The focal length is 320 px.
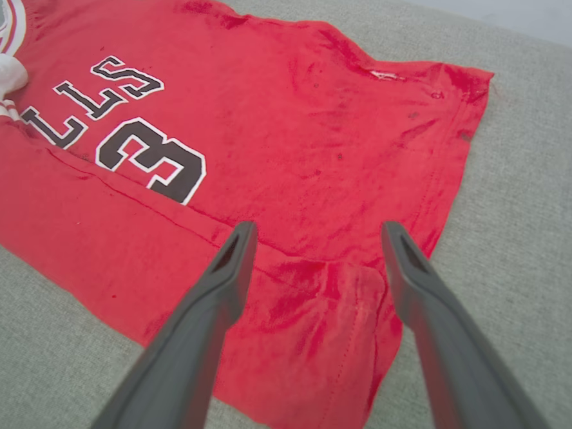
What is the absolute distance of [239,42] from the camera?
0.864ft

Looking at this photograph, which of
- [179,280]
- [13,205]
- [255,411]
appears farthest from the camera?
[13,205]

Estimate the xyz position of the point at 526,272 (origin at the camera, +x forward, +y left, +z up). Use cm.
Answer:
(16.0, -13.2, -3.2)

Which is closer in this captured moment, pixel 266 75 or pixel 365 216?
pixel 365 216

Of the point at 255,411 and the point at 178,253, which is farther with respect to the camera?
the point at 178,253

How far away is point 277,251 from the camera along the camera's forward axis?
17.5 centimetres

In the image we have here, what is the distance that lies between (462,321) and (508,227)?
0.455 ft

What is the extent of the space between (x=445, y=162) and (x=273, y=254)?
0.121 metres

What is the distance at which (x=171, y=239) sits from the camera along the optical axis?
0.611ft

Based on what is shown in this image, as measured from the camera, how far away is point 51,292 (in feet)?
0.624

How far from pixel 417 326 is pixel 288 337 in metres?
0.090

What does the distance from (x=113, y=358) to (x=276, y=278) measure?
0.095 m

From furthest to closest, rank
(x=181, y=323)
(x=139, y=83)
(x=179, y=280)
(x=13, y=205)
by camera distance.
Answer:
(x=139, y=83)
(x=13, y=205)
(x=179, y=280)
(x=181, y=323)

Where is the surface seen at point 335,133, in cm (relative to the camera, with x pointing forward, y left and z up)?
(20.8, -3.3, 5.4)

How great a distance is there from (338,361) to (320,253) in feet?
0.183

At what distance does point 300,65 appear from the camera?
0.776 ft

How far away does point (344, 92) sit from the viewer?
223 millimetres

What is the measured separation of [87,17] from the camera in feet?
1.004

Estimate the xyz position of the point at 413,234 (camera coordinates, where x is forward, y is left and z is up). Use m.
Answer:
(0.170, -0.071, -0.011)

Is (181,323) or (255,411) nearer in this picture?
(181,323)

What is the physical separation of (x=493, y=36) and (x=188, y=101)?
0.268 m

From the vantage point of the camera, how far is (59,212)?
20.2 cm

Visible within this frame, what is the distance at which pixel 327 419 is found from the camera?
13.7cm
